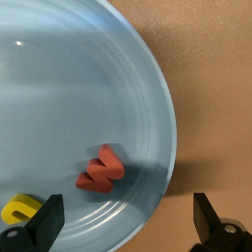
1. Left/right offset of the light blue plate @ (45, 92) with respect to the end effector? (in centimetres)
Left 5.1 centimetres
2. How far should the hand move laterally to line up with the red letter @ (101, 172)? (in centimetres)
Left 1.8 centimetres
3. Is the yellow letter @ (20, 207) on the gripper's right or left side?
Left
